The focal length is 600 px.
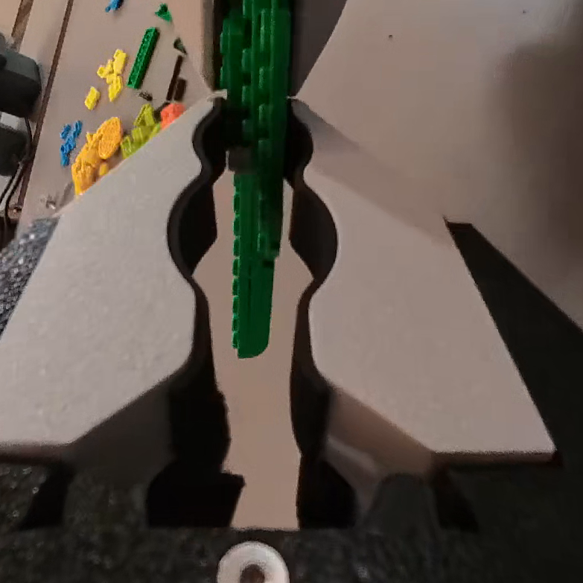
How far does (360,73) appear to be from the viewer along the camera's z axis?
0.25m

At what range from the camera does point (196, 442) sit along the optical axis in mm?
277

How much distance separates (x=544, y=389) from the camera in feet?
0.25

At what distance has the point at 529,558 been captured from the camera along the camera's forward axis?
6.3 cm

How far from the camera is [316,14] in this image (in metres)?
0.12

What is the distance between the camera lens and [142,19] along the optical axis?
1.440 ft
